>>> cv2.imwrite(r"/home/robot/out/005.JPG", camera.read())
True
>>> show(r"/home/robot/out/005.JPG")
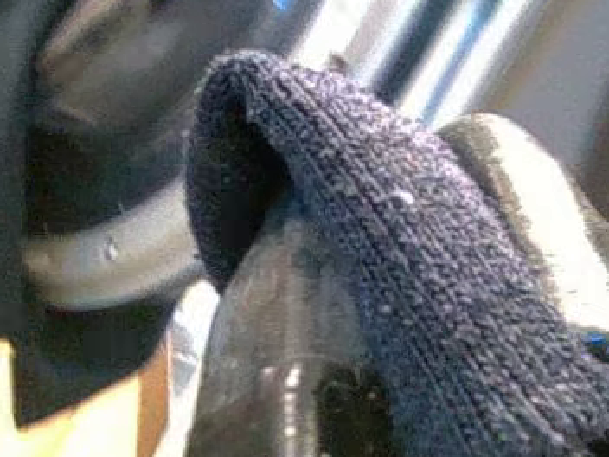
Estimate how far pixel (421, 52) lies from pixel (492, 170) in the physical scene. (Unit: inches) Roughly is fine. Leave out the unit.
9

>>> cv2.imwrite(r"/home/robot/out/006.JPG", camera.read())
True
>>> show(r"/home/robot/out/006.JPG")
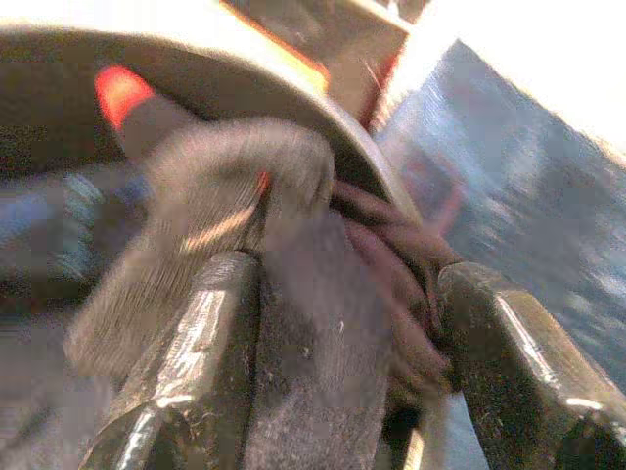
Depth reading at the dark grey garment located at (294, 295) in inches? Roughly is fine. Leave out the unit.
4

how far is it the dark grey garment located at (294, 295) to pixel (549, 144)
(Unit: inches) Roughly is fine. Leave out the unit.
10

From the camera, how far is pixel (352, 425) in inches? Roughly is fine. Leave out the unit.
3

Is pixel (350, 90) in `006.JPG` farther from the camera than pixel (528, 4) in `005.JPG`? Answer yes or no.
yes

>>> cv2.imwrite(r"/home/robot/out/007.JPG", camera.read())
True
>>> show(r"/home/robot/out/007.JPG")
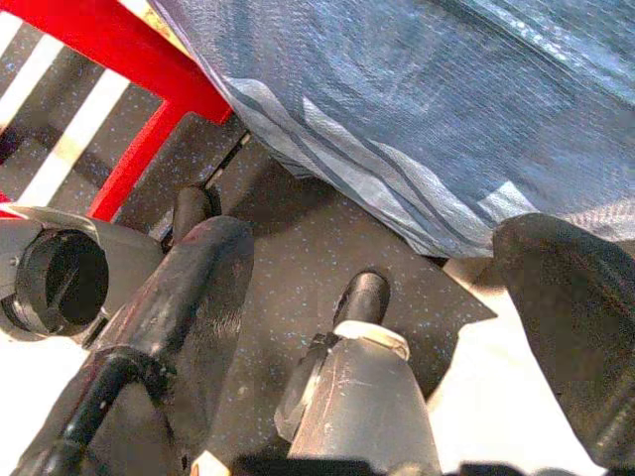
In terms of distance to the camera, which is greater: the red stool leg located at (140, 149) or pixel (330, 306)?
pixel (330, 306)

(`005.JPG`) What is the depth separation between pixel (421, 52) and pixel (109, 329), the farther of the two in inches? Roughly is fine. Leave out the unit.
3

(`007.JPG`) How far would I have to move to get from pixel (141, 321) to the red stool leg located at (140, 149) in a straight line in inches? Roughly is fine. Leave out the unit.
21

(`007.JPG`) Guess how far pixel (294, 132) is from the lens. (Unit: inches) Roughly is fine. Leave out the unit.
12

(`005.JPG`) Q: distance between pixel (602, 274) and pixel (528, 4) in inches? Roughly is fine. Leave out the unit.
8

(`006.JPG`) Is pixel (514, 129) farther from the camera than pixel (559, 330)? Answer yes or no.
yes

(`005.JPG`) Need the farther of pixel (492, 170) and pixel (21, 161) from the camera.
pixel (21, 161)

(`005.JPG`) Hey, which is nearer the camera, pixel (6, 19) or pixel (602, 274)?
pixel (602, 274)

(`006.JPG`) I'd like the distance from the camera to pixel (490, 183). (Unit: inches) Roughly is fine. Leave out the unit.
12

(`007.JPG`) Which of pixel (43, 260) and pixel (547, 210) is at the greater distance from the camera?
pixel (43, 260)

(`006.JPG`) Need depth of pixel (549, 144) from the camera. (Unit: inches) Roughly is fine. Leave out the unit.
10

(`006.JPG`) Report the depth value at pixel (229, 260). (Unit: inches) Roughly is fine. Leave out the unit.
3

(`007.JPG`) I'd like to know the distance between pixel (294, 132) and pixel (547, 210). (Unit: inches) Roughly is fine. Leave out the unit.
7

